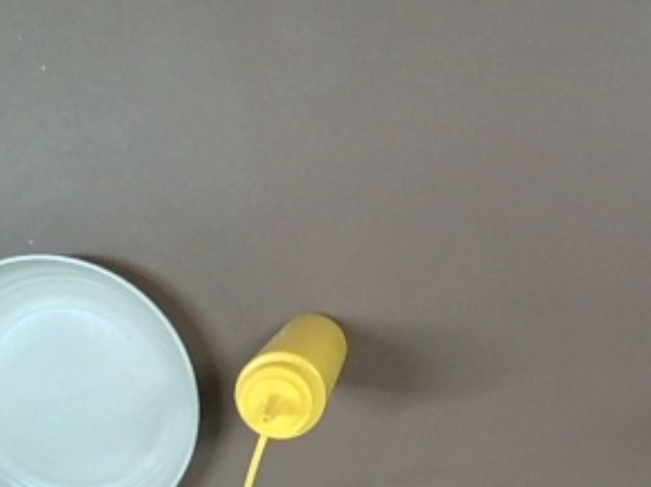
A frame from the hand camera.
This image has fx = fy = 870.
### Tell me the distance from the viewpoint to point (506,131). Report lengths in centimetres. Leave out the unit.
56.2

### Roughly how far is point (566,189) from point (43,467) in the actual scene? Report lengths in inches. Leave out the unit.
16.2

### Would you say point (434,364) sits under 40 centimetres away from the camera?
no

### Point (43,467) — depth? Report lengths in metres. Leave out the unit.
0.633

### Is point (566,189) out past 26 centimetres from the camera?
yes

